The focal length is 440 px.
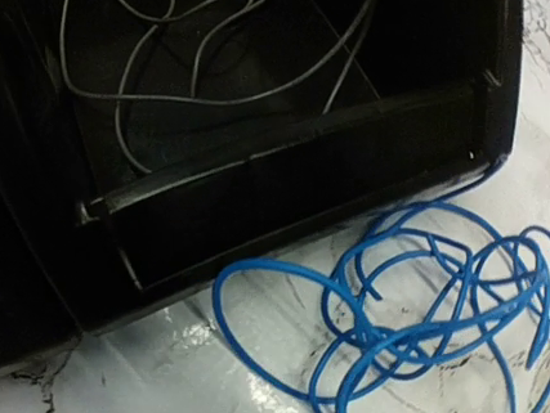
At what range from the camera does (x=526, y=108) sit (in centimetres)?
16.1

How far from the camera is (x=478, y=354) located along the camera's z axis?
0.119 metres

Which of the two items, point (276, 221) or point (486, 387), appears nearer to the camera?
point (276, 221)

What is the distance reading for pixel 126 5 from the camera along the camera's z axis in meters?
0.144

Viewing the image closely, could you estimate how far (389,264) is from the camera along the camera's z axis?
126 mm

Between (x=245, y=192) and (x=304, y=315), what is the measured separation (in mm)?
49

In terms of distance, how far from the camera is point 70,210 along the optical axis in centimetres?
6.9

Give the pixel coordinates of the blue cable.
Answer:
(439,331)

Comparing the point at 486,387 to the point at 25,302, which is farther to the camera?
the point at 486,387

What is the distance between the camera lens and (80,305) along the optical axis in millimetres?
75

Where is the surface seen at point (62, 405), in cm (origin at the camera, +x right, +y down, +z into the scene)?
(-5.8, 5.3, 9.9)

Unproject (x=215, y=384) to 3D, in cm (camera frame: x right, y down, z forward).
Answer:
(-1.6, 4.7, 10.8)

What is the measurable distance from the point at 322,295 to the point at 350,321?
0.011m

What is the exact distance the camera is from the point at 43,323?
0.074 meters

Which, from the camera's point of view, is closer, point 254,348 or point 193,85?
point 254,348

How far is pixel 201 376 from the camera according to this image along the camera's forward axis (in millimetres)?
108

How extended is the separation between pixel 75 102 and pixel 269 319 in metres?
0.092

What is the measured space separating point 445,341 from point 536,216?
0.214 ft
